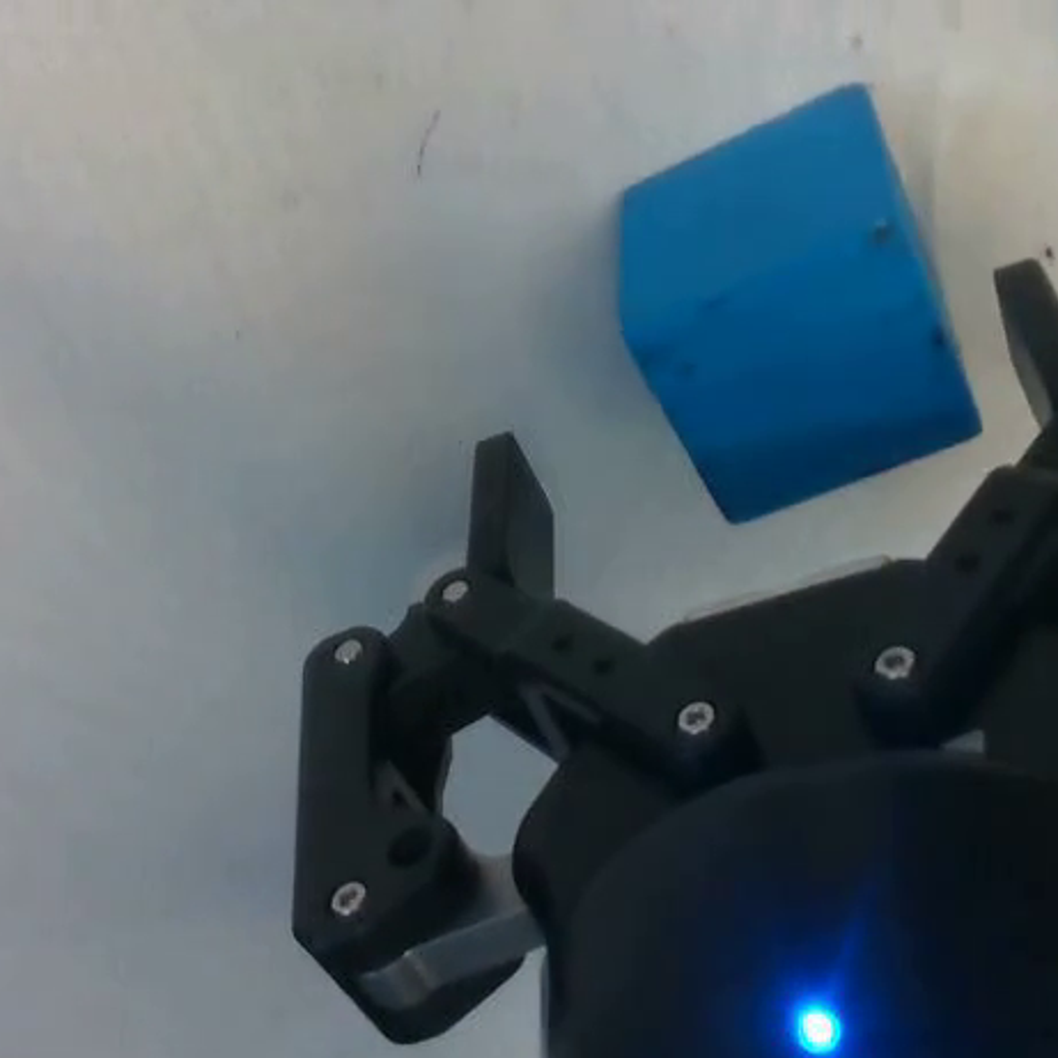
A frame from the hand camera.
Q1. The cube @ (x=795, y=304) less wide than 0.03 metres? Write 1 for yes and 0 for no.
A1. 0

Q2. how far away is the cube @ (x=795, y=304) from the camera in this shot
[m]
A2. ~0.230 metres

